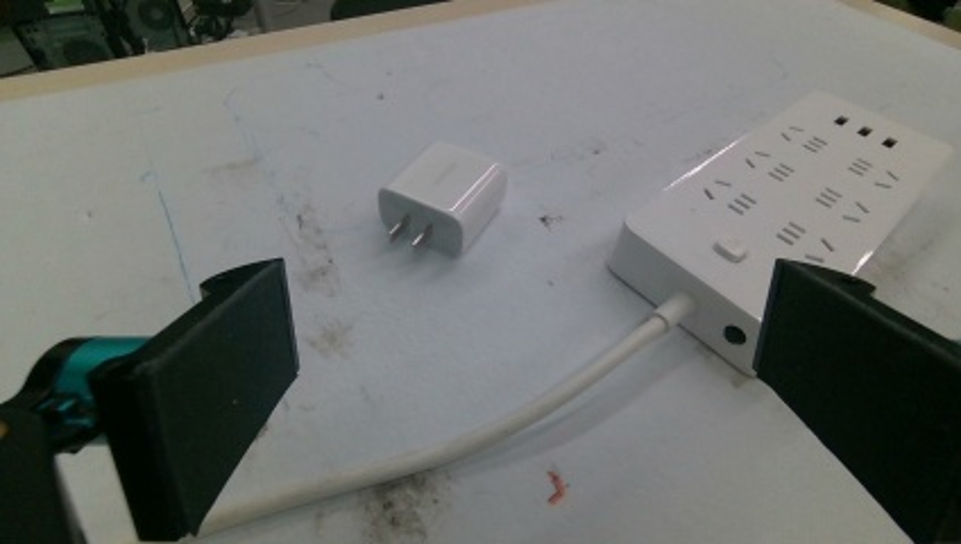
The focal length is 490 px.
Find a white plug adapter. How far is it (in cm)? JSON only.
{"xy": [443, 198], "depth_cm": 22.8}
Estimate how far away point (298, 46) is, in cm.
37.8
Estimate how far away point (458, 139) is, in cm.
30.8
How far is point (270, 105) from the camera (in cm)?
32.2
